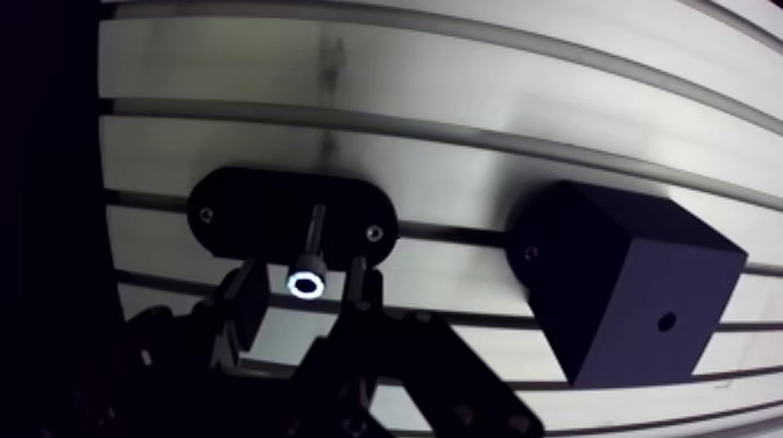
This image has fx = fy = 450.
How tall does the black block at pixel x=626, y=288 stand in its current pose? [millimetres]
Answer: Its top is 71 mm up.
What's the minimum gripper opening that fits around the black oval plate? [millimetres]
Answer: My estimate is 44 mm.
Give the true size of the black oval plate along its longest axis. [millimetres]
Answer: That's around 102 mm.
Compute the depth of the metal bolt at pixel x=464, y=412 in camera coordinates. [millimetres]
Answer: The depth is 92 mm.
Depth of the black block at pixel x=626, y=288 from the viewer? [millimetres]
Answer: It's about 157 mm away.
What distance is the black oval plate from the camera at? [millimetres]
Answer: Somewhere near 205 mm.
